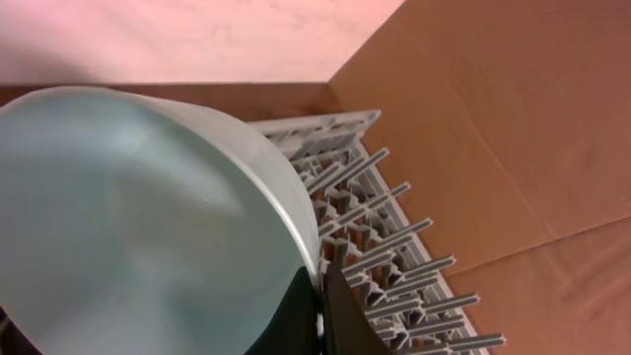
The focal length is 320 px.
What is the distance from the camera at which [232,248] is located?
140 mm

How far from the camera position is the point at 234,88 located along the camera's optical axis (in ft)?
1.508

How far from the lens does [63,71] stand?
0.289 meters

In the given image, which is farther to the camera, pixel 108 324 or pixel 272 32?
pixel 272 32

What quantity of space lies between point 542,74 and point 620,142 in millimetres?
118

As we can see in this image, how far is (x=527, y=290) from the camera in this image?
1.503 ft

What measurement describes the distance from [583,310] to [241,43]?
0.564 m

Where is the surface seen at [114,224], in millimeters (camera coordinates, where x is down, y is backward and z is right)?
(21, -135, -84)

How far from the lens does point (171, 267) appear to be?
0.145 meters

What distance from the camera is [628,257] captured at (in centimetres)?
38.8

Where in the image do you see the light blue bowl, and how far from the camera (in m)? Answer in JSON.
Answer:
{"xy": [139, 227], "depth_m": 0.139}

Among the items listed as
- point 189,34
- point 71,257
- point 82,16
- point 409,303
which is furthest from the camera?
point 409,303

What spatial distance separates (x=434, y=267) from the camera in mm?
393

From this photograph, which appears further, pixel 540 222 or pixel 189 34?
pixel 540 222

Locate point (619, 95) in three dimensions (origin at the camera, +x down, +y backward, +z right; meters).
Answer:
(-0.095, -0.371, 0.359)

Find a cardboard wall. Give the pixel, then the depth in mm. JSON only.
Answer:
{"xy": [513, 129], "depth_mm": 437}

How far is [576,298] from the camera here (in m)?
0.426

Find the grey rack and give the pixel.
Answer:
(394, 248)

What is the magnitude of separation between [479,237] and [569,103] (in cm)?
21.5

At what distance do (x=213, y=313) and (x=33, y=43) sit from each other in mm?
264
